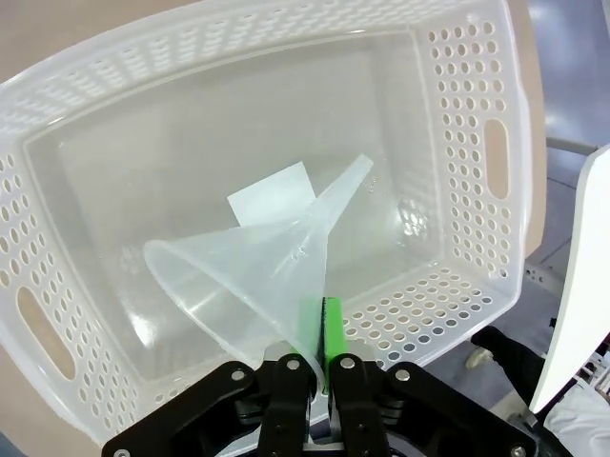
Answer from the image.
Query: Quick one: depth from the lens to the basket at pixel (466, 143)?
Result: It's 8.3 inches away.
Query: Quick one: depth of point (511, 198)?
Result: It's 7.6 inches away.
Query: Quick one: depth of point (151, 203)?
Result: It's 7.2 inches away.
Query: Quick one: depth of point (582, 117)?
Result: It's 63.2 inches away.
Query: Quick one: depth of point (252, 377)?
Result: It's 3.9 inches away.
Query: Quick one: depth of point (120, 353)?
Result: It's 7.9 inches away.
